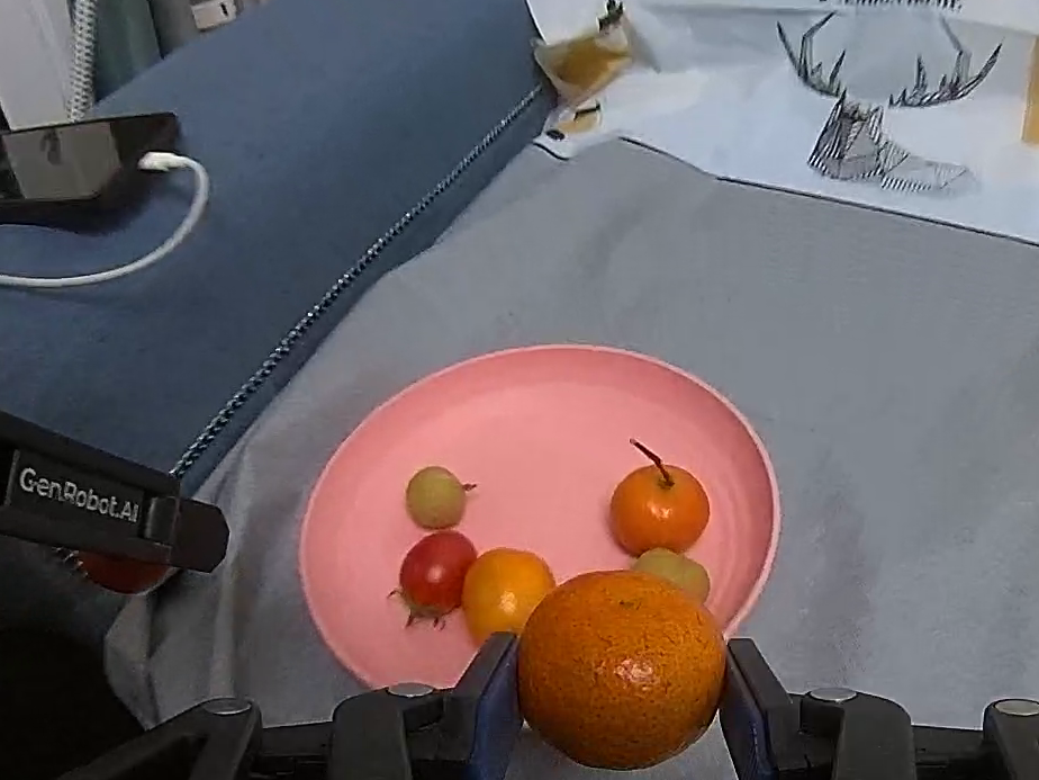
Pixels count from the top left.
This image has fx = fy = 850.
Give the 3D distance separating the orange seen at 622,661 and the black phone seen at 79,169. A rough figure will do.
Just about 35 cm.
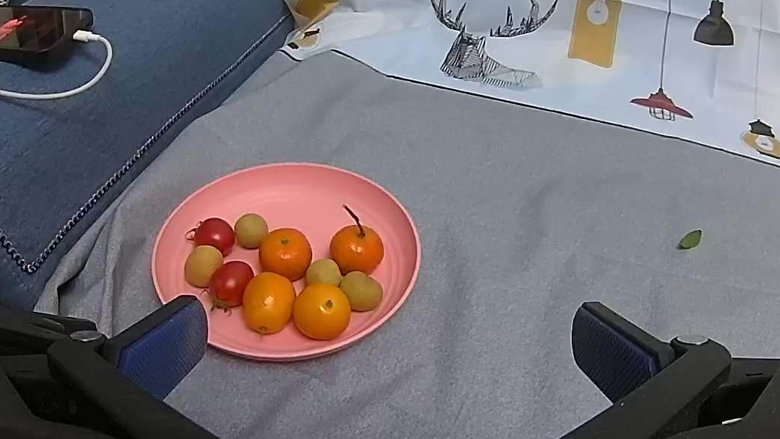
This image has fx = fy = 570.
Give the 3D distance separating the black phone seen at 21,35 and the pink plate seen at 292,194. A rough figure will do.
Just about 27 cm.
